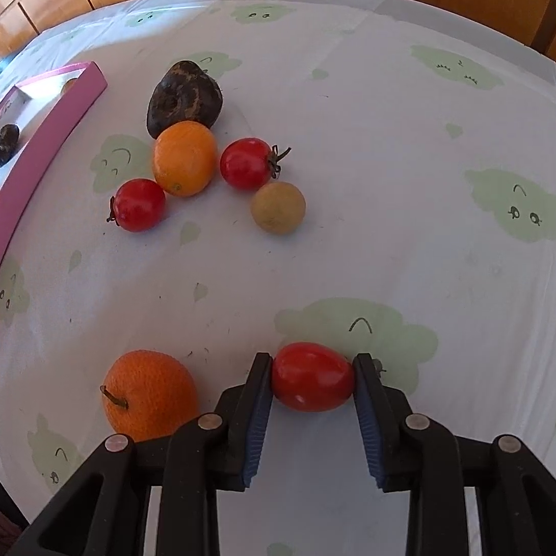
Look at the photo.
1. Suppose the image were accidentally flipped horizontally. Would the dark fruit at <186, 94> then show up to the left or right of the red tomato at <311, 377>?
right
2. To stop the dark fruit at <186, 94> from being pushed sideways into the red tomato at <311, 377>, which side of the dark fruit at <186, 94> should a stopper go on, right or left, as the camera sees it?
right
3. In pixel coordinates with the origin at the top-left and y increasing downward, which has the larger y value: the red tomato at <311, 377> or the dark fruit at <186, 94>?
the red tomato
